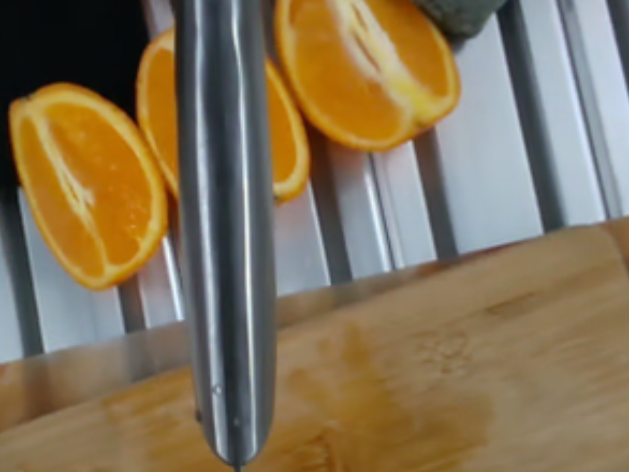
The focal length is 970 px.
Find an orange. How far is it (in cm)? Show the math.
Pixel: (363, 48)
Edges: (301, 106), (407, 0)
Apparent size = sqrt((407 - 301)^2 + (106 - 0)^2) = 150 px
Physical size: about 5.2 cm
Distance = focal length * physical size / apparent size = 970 * 5.2 / 150 = 33.6 cm
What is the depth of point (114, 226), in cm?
34.0
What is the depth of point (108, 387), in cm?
36.3
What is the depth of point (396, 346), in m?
0.34
